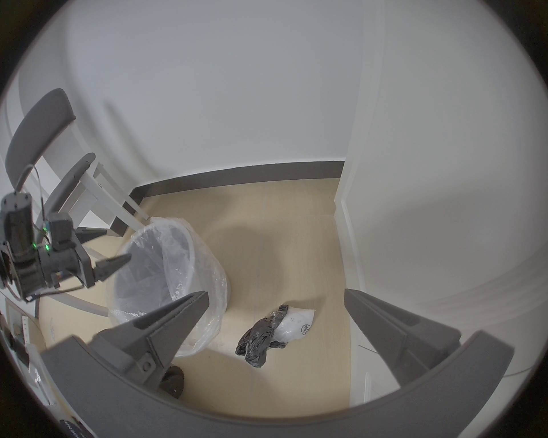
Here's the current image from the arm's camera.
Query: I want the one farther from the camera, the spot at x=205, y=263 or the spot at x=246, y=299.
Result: the spot at x=246, y=299
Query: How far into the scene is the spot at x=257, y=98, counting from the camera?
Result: about 37.4 cm
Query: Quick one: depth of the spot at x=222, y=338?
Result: about 33.8 cm
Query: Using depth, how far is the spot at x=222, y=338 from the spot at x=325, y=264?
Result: about 37.9 cm
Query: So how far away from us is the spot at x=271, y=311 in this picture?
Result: about 37.4 cm
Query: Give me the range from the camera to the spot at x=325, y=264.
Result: about 43.0 cm
